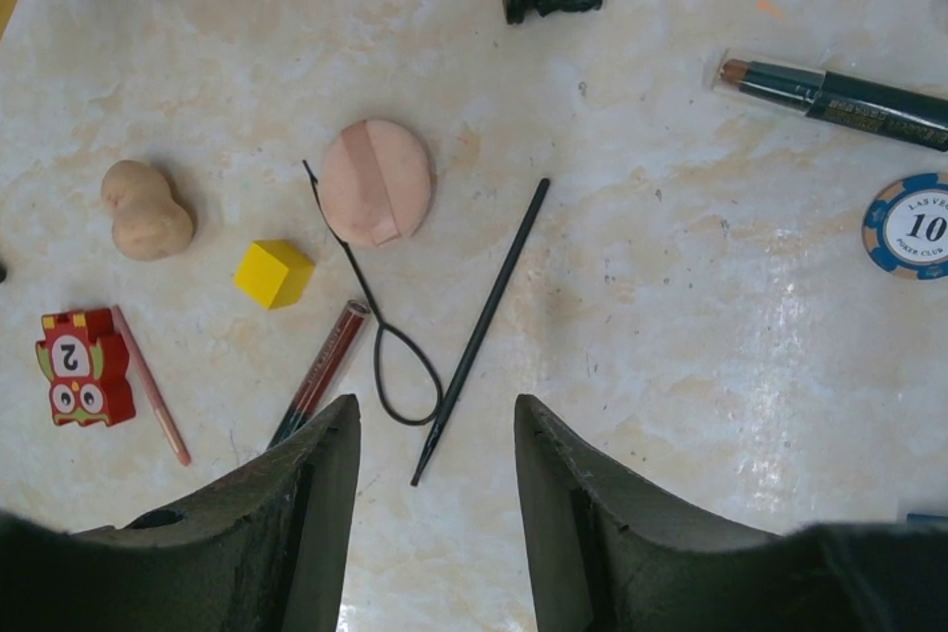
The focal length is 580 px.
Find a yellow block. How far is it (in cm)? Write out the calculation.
Location: (274, 274)
Endpoints: (243, 258), (304, 289)
Span in the image = sqrt((304 - 243)**2 + (289 - 258)**2) = 68 px
Real span ~ 3.3 cm
Distance from the camera = focal length * real span / span in the image = 580 * 3.3 / 68 = 28.1 cm
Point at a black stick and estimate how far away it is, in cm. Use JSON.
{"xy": [544, 186], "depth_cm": 25.8}
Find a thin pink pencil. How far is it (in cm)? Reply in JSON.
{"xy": [116, 312], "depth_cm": 34.7}
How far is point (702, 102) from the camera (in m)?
0.236
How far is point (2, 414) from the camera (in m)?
0.393
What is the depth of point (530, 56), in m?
0.253
